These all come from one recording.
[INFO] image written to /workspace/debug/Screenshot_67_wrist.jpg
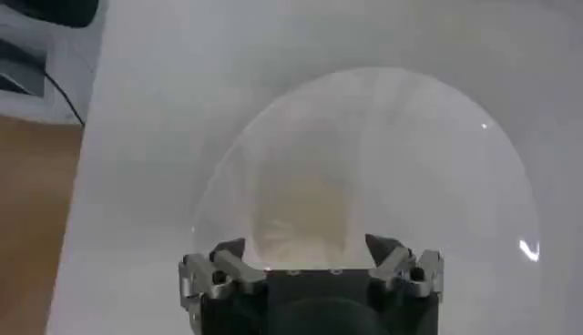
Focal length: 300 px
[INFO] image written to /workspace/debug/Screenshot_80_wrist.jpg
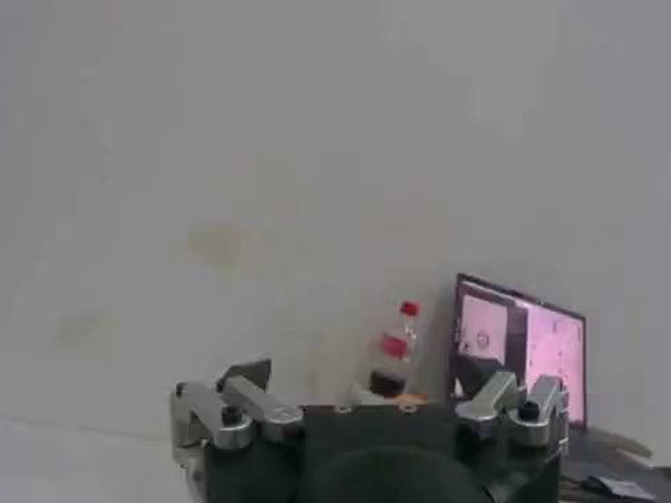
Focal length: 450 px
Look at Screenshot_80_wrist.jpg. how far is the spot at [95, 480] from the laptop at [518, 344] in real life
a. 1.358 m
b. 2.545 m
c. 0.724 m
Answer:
c.
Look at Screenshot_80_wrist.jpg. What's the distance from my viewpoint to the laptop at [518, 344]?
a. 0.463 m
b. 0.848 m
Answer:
b.
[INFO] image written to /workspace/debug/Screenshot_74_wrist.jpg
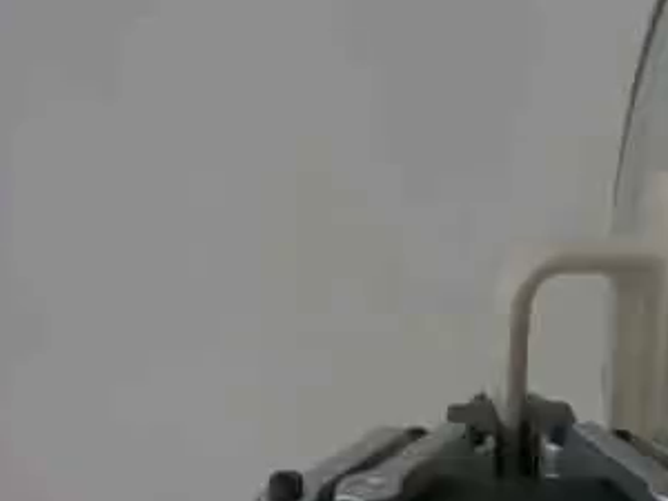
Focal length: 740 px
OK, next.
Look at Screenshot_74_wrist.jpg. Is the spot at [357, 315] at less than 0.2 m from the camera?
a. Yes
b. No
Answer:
b.
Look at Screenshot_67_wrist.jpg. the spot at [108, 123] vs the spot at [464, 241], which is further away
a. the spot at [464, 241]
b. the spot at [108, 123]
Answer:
a.
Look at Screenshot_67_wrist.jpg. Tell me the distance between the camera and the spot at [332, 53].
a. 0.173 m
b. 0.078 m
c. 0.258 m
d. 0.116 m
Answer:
c.
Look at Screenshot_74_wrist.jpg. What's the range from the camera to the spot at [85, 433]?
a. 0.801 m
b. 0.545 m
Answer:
b.
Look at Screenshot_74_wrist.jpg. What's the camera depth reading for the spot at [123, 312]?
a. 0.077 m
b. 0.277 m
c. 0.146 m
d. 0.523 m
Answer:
d.
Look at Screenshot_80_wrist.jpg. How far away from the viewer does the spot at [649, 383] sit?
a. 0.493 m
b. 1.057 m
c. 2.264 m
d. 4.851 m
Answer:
b.
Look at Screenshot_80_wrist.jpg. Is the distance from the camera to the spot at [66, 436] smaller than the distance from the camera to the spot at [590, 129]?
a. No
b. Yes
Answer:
b.
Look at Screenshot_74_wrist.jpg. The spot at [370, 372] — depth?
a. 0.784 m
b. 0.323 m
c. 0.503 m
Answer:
c.
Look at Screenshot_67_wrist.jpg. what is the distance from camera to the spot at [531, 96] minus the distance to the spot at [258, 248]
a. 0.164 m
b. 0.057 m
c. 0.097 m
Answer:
b.
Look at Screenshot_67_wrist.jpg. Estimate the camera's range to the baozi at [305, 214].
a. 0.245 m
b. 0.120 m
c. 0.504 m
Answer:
a.
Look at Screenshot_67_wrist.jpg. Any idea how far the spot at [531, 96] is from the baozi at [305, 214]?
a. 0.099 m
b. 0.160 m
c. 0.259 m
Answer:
c.
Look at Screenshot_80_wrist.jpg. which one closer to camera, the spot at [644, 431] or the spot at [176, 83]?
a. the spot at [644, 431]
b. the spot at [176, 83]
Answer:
b.
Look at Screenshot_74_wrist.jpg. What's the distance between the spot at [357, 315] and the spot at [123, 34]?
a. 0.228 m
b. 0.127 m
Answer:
a.
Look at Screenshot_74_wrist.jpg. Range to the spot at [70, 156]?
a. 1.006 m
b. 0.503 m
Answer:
b.
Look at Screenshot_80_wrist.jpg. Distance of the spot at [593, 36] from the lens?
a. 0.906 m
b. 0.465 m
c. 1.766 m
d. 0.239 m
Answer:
a.
